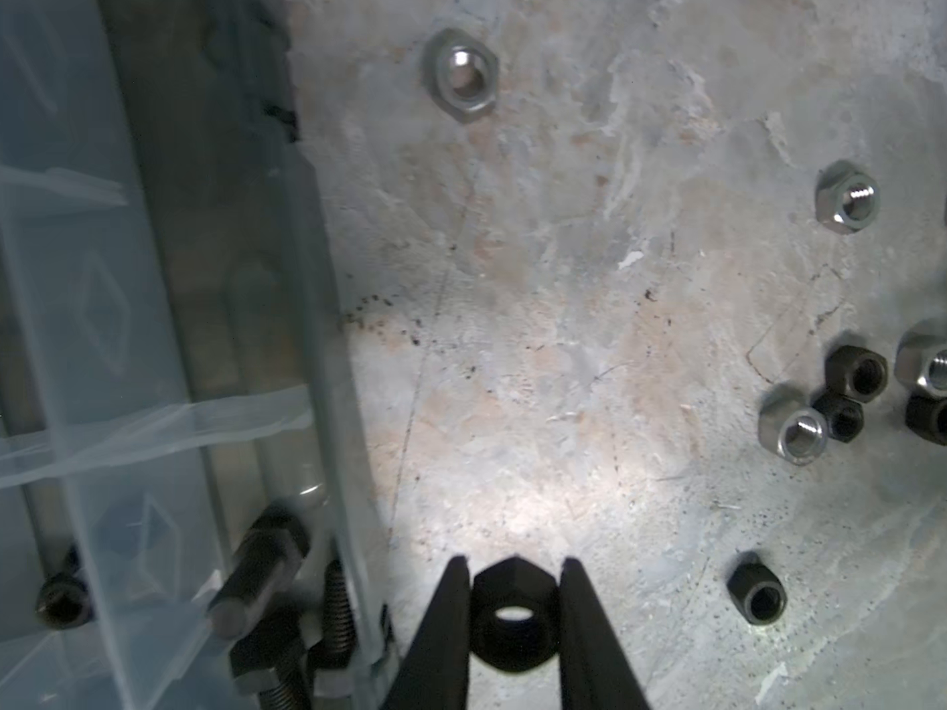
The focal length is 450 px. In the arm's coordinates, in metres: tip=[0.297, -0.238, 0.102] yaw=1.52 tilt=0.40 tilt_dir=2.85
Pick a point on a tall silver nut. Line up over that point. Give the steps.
Tall silver nut: at (461, 64)
Spot straight below the gripper: (505, 579)
Offset right in the image ≈ -0.007 m
Offset up in the image ≈ 0.133 m
Image right, in the arm's axes = (cos(yaw), sin(yaw)) = (cos(1.52), sin(1.52)) = (0.051, 0.999)
Image up, in the arm's axes = (-sin(yaw), cos(yaw)) = (-0.999, 0.051)
Move = offset right × image right + offset up × image up = -0.007 × (0.051, 0.999) + 0.133 × (-0.999, 0.051) = (-0.133, 0.000) m
New position = tip + move = (0.297, -0.238) + (-0.133, 0.000) = (0.164, -0.238) m
Distance to move = √((-0.133)² + 0.000²) = 0.133 m
Lined up already (within 0.02 m)? 0.133 ≥ 0.02, so no
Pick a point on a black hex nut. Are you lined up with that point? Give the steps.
Black hex nut: at (939, 421)
Spot straight below the gripper: (505, 579)
Offset right in the image ≈ 0.214 m
Offset up in the image ≈ -0.002 m
Image right, in the arm's axes = (cos(yaw), sin(yaw)) = (cos(1.52), sin(1.52)) = (0.051, 0.999)
Image up, in the arm's axes = (-sin(yaw), cos(yaw)) = (-0.999, 0.051)
Move = offset right × image right + offset up × image up = 0.214 × (0.051, 0.999) + (-0.002) × (-0.999, 0.051) = (0.013, 0.214) m
New position = tip + move = (0.297, -0.238) + (0.013, 0.214) = (0.310, -0.024) m
Distance to move = √(0.013² + 0.214²) = 0.214 m
Lined up (within 0.02 m)? 0.214 ≥ 0.02, so no
